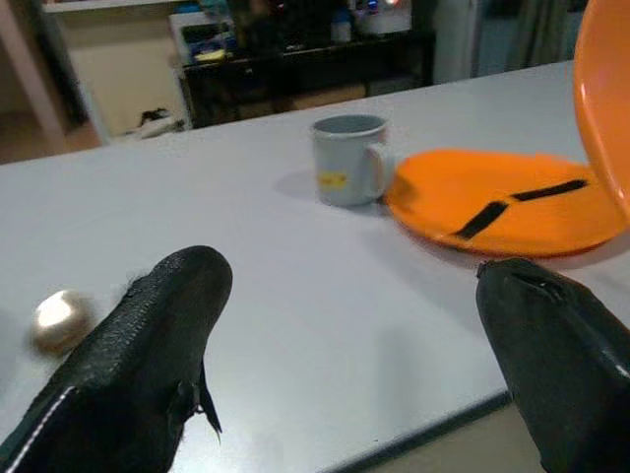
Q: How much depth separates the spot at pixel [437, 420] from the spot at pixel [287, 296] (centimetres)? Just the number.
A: 9.8
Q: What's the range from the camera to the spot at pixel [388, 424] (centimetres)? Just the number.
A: 20.8
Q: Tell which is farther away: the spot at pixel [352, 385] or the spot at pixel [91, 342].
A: spot at pixel [352, 385]
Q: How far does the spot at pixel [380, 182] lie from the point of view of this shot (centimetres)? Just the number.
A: 37.6
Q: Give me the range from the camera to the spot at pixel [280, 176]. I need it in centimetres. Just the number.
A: 51.0
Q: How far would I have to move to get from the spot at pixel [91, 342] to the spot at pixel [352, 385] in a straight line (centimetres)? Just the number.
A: 18.7
